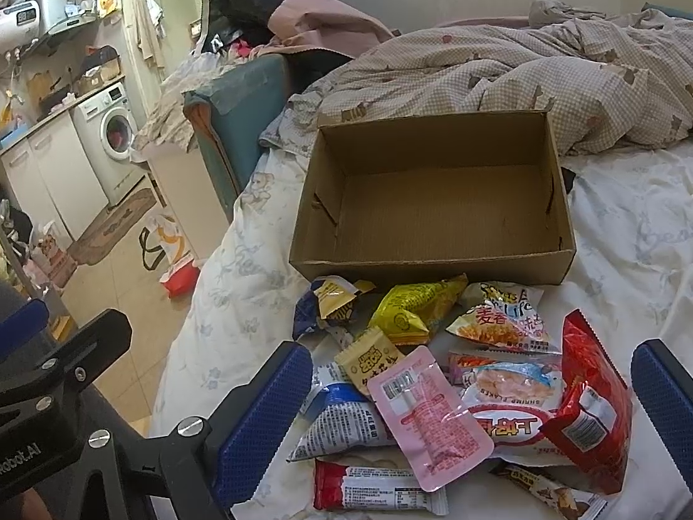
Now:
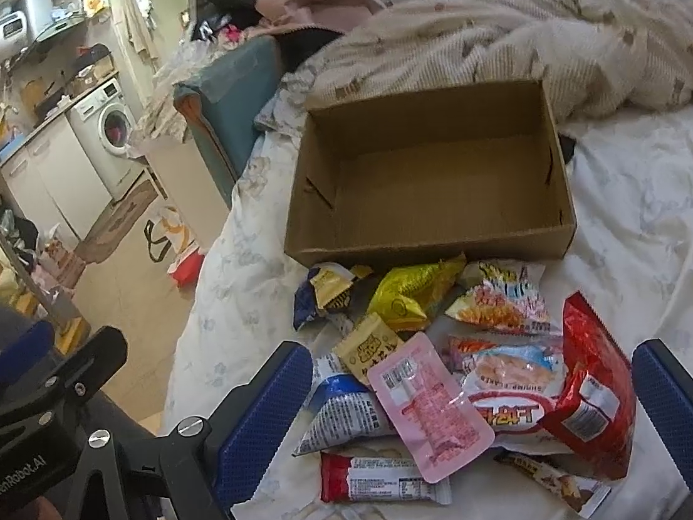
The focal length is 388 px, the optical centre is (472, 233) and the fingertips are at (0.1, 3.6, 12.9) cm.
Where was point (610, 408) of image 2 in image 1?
[608, 420]
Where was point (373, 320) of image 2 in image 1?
[374, 333]
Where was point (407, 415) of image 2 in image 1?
[407, 425]
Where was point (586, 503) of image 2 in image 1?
[582, 515]
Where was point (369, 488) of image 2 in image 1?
[364, 497]
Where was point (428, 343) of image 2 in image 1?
[429, 356]
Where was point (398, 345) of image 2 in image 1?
[399, 358]
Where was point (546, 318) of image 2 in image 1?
[545, 338]
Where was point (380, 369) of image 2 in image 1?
[381, 380]
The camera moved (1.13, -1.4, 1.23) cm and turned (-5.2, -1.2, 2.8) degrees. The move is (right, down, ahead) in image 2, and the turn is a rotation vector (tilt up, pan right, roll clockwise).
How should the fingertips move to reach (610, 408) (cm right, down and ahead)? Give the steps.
In image 1: (608, 420)
Lens distortion: large, but it mostly cancels out here
Corrected for the turn = (608, 420) rotated by (5.2, 1.2, -2.8) degrees = (620, 373)
Parallax in y = 373 − 408 = -35 px
Pixels from centre = 373 − 233 = 140 px
Depth = (focal length × move down − pixels from centre × move ahead) ÷ parallax = (388 × (-1.4) − 140 × 1.23) ÷ (-35) = (-543.2 − 172.2) ÷ (-35) = -715.4 ÷ (-35) = 20.4 cm
Right of the camera ≈ 8.2 cm
Down from the camera ≈ 10.5 cm
Offset = (right, down, depth) − fingertips = (8.2, 10.5, 20.4) − (0.1, 3.6, 12.9) = (8.1, 6.9, 7.5) cm
Between the fingers? no
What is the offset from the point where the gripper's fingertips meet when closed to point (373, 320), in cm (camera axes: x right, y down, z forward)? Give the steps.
In image 1: (374, 333)
Lens distortion: too large to triangulate
Estimated depth ≈ 32.4 cm
Right of the camera ≈ -8.7 cm
Down from the camera ≈ 7.6 cm
Offset = (right, down, depth) − fingertips = (-8.7, 7.6, 32.4) − (0.1, 3.6, 12.9) = (-8.8, 4.0, 19.5) cm
Between the fingers? no
